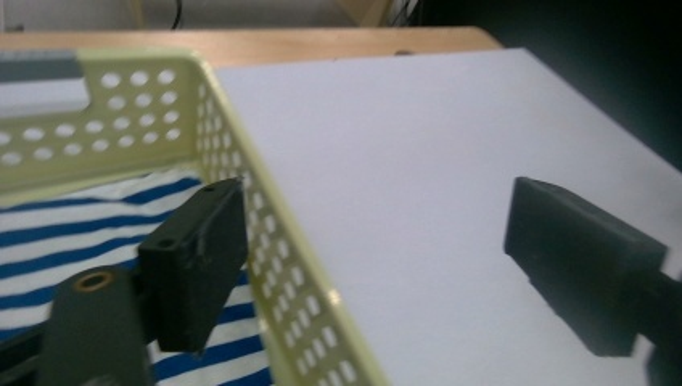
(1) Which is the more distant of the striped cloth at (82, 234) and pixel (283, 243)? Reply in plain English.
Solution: Of the striped cloth at (82, 234) and pixel (283, 243), the camera is farther from the striped cloth at (82, 234).
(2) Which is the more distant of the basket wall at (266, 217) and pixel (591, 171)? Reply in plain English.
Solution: Of the basket wall at (266, 217) and pixel (591, 171), the camera is farther from pixel (591, 171).
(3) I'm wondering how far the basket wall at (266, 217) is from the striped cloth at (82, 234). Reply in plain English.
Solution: distance from the striped cloth at (82, 234) to the basket wall at (266, 217) is roughly 11.2 cm
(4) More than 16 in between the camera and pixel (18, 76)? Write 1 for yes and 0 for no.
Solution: 0
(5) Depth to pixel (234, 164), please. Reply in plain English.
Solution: Pixel (234, 164) is at a depth of 19.9 cm.
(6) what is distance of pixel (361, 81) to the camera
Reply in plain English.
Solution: Measured from the camera, pixel (361, 81) is 40.6 cm away.
